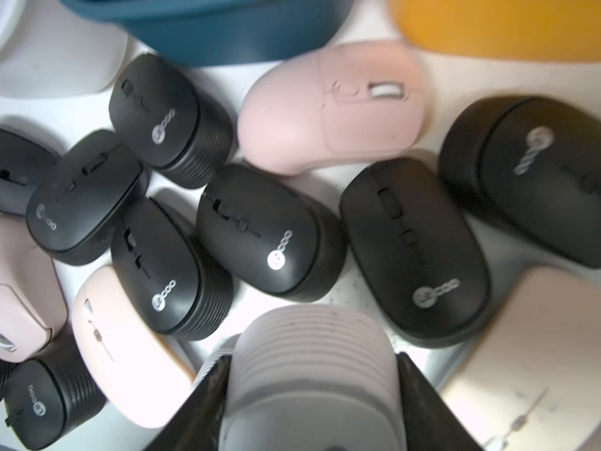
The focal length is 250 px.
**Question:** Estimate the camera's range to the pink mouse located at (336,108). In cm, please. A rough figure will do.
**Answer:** 12

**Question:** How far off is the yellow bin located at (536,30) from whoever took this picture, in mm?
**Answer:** 103

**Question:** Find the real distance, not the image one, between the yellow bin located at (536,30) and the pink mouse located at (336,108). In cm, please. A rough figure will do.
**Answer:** 9

